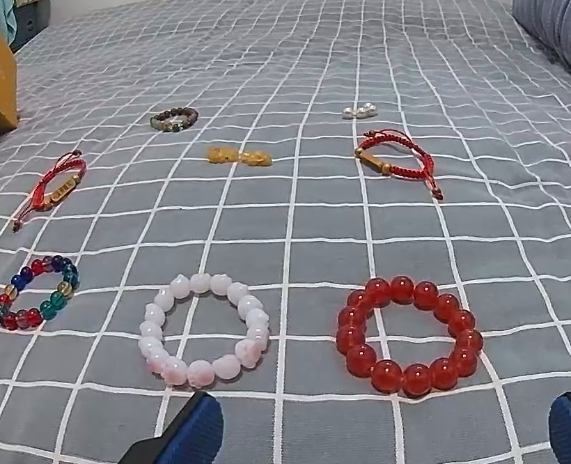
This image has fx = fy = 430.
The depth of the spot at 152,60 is 76.4 centimetres.
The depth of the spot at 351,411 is 16.7 centimetres.
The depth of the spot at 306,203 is 29.5 centimetres.
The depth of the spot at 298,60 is 67.2 centimetres.
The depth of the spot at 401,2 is 98.0 centimetres.
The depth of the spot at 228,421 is 16.6 centimetres.
